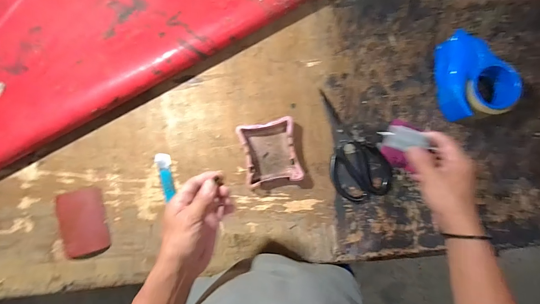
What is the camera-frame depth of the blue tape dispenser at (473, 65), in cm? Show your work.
Edges: (460, 28), (460, 120)
Actual size across the line of sight ≈ 16.9 cm
Size in pixels = 120 − 28 = 92 px
Focal length ≈ 280 px
Depth = focal length × actual size / size in pixels = 280 × 16.9 / 92 = 51.4 cm
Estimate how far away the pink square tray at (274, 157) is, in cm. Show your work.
Edges: (283, 116), (298, 181)
Actual size across the line of sight ≈ 12.5 cm
Size in pixels = √((298 − 283)² + (181 − 116)²) = 67 px
Depth = focal length × actual size / size in pixels = 280 × 12.5 / 67 = 52.2 cm
